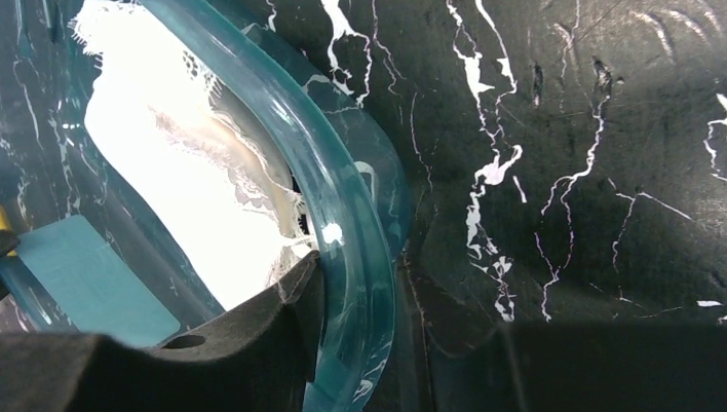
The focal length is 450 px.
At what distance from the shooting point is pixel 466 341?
0.071 meters

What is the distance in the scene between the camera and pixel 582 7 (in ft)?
0.480

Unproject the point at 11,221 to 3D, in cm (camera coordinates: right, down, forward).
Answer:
(-39.9, 1.7, 51.6)

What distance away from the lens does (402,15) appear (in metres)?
0.184

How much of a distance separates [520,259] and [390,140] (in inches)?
3.02

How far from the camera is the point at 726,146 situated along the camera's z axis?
0.133 m

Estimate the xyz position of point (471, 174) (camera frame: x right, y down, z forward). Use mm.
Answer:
(45, -13, 184)

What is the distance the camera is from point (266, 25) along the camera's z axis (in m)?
0.227

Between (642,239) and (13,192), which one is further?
(13,192)

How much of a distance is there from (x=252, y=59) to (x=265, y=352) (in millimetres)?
95

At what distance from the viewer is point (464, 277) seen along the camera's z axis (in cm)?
19.8

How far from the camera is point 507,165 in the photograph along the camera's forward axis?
0.175m

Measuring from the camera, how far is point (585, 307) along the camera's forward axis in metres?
0.170

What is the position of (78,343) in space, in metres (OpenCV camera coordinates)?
(-0.023, 0.011, 0.037)

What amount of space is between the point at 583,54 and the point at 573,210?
5.6 centimetres

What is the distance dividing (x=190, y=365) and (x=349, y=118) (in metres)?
0.152

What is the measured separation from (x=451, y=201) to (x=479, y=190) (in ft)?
0.046

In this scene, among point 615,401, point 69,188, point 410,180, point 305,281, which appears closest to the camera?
point 615,401

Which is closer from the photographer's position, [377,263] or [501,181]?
[377,263]

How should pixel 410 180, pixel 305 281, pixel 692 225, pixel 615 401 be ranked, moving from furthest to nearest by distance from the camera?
pixel 410 180 > pixel 692 225 > pixel 305 281 > pixel 615 401

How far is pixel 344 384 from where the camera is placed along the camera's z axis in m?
0.138

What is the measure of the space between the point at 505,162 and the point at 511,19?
0.053 meters
